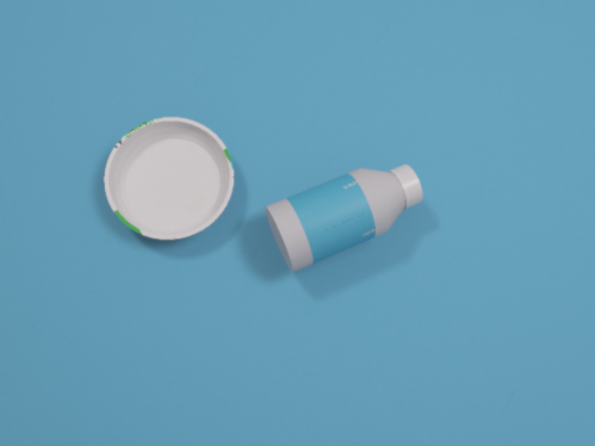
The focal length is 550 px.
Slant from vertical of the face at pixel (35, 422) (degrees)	90
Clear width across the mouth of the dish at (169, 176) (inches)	3
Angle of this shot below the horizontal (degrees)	77
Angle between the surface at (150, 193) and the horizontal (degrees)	0
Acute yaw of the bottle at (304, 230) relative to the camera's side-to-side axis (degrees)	24
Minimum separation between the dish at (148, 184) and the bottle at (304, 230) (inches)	1
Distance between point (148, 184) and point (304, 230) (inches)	5
